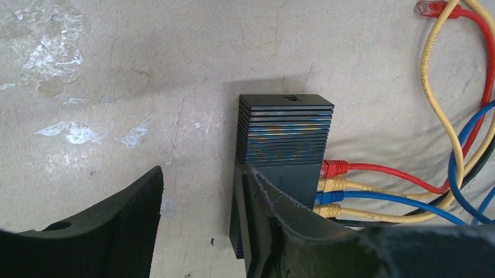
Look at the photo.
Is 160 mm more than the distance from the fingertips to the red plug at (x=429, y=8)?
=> No.
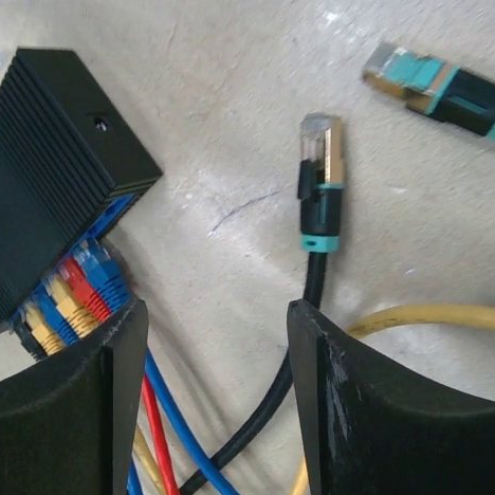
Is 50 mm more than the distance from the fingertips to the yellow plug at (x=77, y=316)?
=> No.
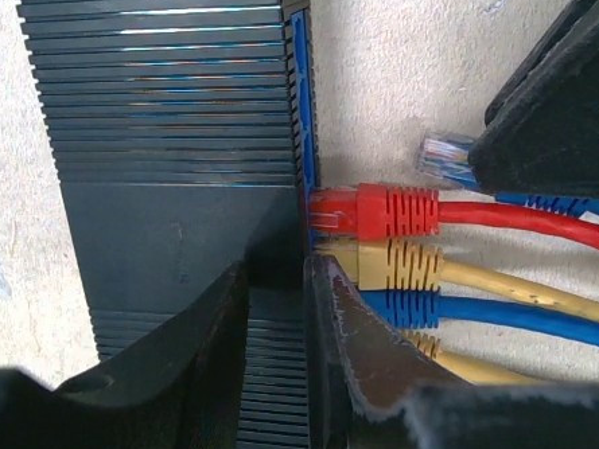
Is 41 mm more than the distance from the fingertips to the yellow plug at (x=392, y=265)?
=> Yes.
